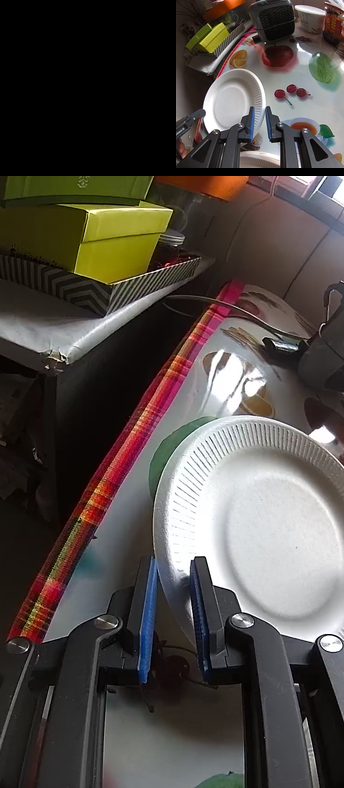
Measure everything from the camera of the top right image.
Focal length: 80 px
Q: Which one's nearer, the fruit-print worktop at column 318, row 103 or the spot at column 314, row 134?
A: The spot at column 314, row 134 is the nearer one.
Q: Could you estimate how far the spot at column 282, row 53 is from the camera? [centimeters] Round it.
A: About 19 centimeters from the camera.
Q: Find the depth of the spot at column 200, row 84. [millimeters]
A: That's 838 millimeters.
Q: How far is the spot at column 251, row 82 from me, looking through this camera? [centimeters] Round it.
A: I'd say 15 centimeters.
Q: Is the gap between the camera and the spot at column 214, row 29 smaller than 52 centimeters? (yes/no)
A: Yes.
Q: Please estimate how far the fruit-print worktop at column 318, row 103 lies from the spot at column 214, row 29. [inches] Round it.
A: I get 18 inches.
